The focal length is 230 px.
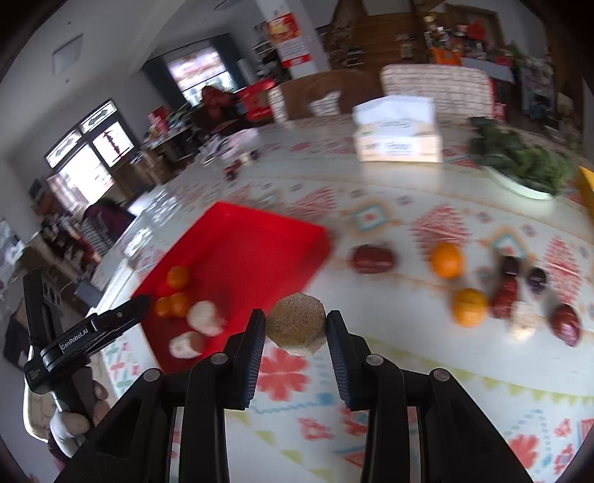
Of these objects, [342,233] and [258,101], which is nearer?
[342,233]

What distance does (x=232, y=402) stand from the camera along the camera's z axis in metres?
0.06

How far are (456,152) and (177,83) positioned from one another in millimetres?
6143

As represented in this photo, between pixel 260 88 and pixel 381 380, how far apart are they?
2.98 m

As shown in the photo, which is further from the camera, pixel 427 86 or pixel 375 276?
pixel 427 86

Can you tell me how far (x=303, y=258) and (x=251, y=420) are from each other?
0.545ft

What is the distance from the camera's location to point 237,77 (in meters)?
4.86

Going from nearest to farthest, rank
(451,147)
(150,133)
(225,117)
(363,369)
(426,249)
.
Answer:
(363,369) → (426,249) → (451,147) → (225,117) → (150,133)

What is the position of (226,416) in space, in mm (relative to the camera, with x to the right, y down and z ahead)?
(-65, 157, 176)

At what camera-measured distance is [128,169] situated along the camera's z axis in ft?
11.86

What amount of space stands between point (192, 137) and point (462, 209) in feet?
13.12

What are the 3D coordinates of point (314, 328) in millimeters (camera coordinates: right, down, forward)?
(11, 37, 112)

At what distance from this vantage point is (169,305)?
0.27 m

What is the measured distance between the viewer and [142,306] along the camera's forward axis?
0.632ft

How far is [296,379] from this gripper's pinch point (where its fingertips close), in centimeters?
9.2

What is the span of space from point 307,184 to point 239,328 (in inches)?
10.32

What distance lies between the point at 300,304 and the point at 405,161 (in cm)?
32.5

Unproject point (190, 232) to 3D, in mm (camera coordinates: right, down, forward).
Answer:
(-176, -41, 360)

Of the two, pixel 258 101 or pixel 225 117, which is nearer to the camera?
pixel 258 101

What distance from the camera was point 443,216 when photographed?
23.3 centimetres

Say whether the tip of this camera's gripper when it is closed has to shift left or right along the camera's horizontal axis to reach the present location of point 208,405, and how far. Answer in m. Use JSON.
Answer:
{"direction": "left", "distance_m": 0.025}

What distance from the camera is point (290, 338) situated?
112 mm

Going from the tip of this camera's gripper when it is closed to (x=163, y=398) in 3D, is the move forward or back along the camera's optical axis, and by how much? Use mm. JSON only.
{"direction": "back", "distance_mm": 73}

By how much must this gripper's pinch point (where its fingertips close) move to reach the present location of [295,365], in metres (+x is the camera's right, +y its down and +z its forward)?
(0.001, 0.064, 0.063)

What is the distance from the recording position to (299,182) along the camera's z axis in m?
0.39

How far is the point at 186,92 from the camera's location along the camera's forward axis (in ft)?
13.38

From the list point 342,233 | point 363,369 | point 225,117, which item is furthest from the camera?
point 225,117
